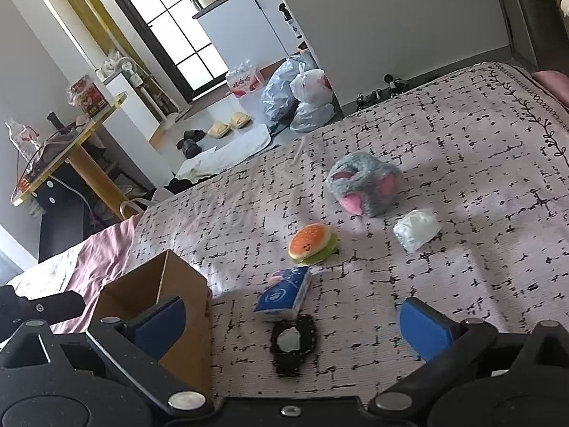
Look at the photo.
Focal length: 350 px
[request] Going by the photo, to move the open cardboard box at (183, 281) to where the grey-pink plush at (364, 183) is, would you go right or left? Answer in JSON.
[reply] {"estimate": "right"}
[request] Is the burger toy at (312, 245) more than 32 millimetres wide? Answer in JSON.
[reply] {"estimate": true}
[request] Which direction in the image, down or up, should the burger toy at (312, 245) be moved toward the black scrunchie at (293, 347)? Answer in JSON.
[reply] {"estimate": "down"}
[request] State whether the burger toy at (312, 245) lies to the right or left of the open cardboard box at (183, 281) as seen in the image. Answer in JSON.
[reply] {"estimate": "right"}
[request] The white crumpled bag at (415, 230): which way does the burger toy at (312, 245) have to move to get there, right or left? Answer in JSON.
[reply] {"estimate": "right"}
